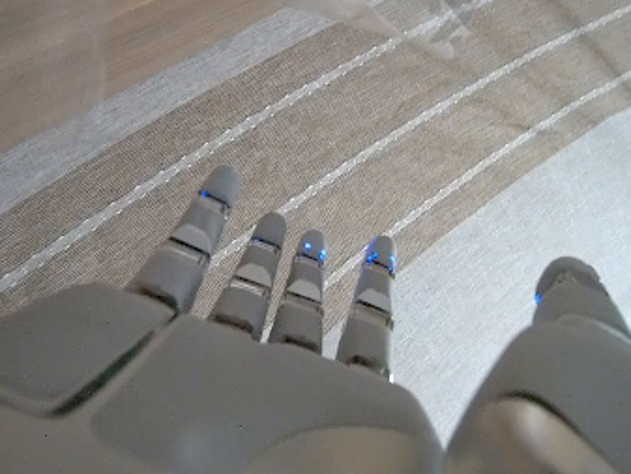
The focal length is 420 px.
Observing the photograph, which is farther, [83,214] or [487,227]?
[487,227]

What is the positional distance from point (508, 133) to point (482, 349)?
1.081 feet

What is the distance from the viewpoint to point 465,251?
2.103ft

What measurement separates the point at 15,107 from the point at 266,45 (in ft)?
0.925

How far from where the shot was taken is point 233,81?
521 mm

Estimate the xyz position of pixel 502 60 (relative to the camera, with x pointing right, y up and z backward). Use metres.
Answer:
(0.309, 0.266, -0.670)

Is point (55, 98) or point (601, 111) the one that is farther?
point (601, 111)

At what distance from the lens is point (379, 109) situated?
1.935 ft

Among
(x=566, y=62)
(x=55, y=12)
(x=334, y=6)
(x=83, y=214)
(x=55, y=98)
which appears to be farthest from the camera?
(x=566, y=62)

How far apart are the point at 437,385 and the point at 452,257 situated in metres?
0.182

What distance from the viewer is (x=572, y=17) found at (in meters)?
0.726

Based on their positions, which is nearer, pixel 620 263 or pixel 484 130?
pixel 484 130

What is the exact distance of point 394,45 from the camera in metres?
0.600

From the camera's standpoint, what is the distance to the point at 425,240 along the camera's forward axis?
2.021ft

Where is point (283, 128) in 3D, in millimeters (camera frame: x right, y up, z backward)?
(-39, 128, -542)

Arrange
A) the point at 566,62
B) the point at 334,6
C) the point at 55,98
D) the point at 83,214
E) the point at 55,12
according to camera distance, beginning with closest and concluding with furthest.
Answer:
1. the point at 55,12
2. the point at 55,98
3. the point at 83,214
4. the point at 334,6
5. the point at 566,62

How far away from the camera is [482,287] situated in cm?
65.2

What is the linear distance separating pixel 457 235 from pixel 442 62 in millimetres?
244

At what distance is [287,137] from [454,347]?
38.6cm

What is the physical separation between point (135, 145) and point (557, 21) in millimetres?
715

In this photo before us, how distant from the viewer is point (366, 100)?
0.583 metres

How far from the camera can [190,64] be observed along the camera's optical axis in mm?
504

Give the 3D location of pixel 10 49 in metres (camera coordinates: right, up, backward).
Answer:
(-0.197, 0.112, -0.286)
